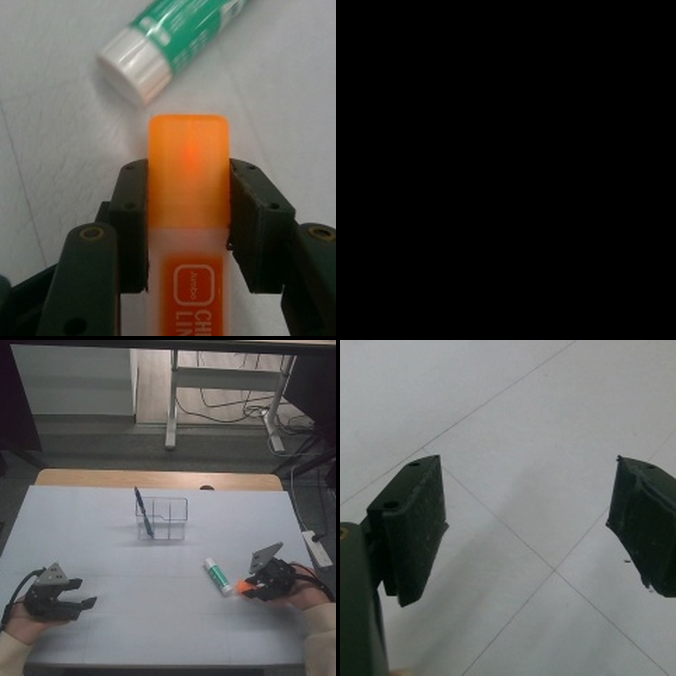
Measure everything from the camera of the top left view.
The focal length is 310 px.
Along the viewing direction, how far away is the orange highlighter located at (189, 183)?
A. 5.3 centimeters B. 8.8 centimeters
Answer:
B.
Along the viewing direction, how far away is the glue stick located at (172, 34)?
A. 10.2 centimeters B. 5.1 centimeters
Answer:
A.
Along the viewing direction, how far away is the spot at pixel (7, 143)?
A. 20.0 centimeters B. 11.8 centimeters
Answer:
B.
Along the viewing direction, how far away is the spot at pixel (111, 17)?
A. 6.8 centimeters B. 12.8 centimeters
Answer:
B.
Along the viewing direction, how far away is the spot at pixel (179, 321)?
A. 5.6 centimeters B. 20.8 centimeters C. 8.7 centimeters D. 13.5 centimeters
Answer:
C.
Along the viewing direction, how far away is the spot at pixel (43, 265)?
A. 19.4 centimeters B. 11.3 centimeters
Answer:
B.
